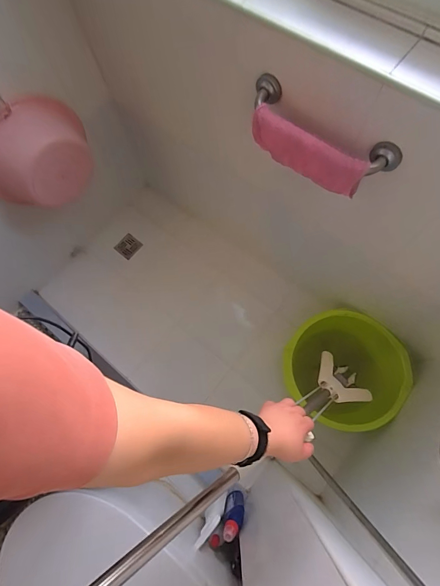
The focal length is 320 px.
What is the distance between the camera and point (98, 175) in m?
1.631

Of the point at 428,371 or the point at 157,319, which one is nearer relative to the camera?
the point at 428,371

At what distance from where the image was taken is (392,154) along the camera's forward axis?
59.9cm

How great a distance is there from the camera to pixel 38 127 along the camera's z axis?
1001 millimetres

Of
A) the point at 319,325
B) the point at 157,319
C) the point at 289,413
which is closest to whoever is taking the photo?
the point at 289,413

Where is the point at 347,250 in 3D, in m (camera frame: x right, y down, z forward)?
(0.474, -0.159, 1.182)

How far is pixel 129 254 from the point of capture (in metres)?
1.617

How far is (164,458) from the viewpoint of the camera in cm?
28.5

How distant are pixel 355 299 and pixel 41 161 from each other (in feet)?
3.981

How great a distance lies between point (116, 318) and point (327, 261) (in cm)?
95.5

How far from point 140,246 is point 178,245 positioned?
200 mm

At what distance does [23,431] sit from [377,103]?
67.3 centimetres

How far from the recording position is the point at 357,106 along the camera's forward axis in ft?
1.908

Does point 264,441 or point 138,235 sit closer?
point 264,441

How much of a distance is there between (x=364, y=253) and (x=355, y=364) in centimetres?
41.0

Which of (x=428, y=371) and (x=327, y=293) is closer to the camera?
(x=428, y=371)

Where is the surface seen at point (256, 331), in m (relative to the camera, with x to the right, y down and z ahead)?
(0.166, 0.175, 1.433)

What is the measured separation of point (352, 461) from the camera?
1175 mm

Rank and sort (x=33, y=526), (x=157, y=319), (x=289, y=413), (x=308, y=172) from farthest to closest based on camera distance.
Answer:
(x=157, y=319)
(x=33, y=526)
(x=308, y=172)
(x=289, y=413)

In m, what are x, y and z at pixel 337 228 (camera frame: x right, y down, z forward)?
(0.437, -0.241, 1.184)

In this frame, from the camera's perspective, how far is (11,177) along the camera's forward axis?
3.528 ft

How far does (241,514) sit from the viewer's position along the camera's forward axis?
0.959m

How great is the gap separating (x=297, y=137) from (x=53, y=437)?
0.647 meters
